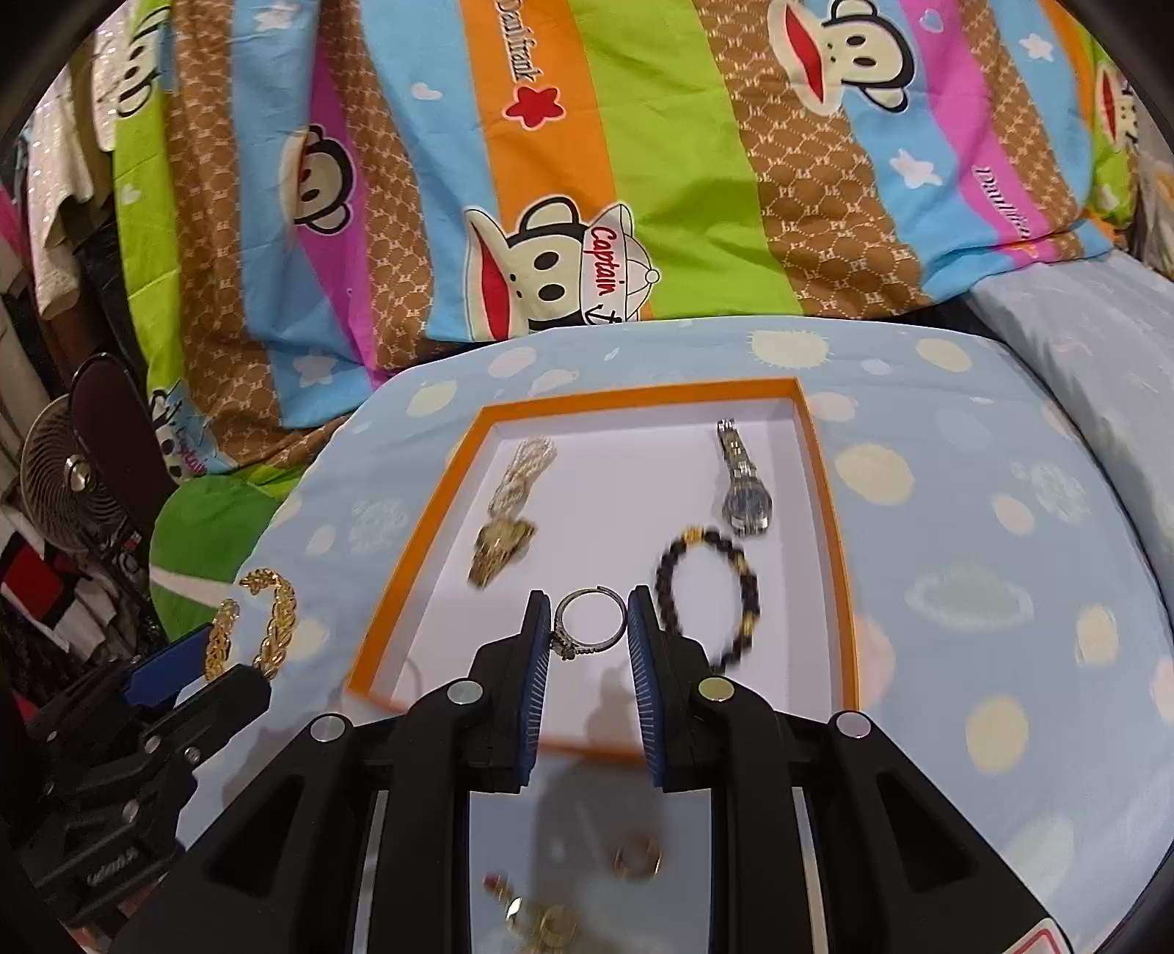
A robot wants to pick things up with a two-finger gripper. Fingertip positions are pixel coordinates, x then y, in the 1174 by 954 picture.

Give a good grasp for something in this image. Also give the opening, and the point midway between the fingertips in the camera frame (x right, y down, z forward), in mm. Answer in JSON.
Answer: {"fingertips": [[775, 493], [853, 489]], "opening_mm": 43, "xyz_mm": [115, -2, 212]}

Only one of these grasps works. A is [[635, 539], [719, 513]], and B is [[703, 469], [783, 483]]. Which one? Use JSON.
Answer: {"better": "B", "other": "misses"}

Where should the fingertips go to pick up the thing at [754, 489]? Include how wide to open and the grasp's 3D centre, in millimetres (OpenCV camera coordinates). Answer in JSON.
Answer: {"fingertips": [[707, 484], [770, 468]], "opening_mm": 37, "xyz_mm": [81, -10, 239]}

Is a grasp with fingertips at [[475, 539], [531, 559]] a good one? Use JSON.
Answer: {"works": true}

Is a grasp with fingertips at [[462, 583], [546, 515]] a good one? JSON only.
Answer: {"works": false, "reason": "slips"}

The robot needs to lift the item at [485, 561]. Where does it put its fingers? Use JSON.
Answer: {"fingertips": [[472, 539], [534, 560]]}

